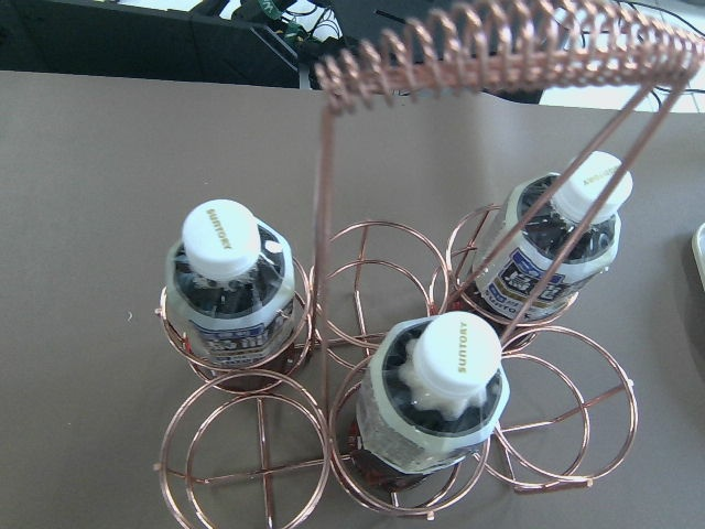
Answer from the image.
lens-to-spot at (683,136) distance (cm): 53.9
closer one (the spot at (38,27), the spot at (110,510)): spot at (110,510)
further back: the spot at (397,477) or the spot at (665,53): spot at (397,477)
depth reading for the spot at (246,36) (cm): 51.1
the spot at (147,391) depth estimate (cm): 38.6
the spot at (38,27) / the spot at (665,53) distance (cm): 60.6
